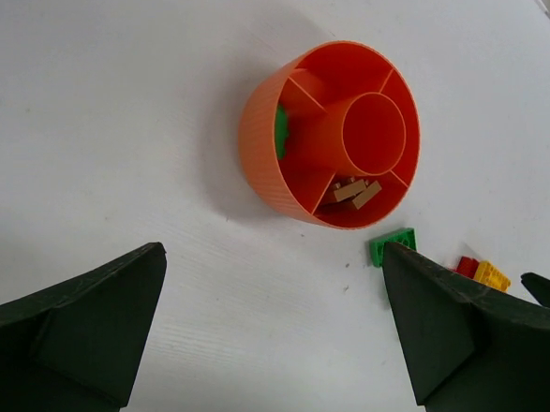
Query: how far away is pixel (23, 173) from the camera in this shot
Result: The depth is 27.6 cm.
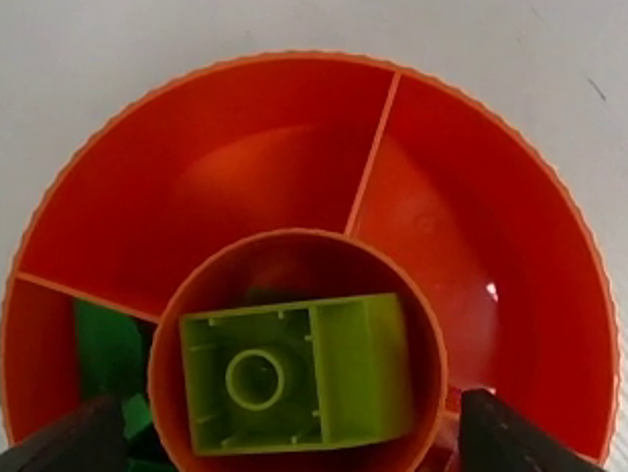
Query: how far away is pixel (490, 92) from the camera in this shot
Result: The depth is 28.6 cm.
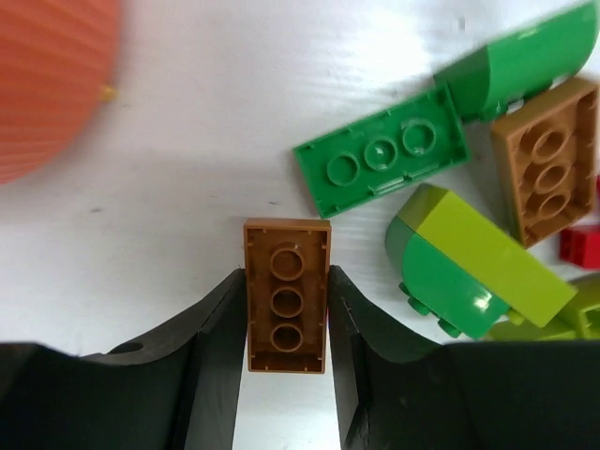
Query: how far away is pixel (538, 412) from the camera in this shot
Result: The depth is 3.0 cm.
